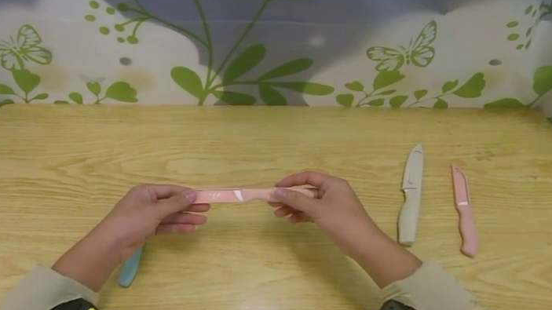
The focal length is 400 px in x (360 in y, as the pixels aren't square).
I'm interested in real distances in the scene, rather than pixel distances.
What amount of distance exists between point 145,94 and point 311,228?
377mm

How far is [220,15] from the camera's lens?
20.95 inches

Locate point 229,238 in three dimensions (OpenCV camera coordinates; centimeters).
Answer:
(-6.3, 12.2, 53.3)

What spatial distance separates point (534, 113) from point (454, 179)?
27.9cm

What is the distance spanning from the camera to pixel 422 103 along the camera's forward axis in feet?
2.463

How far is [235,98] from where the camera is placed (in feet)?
2.275

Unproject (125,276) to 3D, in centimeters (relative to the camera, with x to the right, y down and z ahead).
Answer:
(-18.3, 16.3, 47.6)

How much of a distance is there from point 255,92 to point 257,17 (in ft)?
0.568

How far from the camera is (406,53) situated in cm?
61.4

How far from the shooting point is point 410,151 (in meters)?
0.674

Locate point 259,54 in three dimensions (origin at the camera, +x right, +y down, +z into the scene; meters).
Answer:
(-0.026, -0.175, 0.607)

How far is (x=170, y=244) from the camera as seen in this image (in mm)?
514

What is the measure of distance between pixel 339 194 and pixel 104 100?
465mm

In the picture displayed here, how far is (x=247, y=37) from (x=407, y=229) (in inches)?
14.60

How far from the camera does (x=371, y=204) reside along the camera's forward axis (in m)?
0.593

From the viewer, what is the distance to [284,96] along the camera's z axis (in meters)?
0.707

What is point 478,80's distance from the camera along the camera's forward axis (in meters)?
0.710
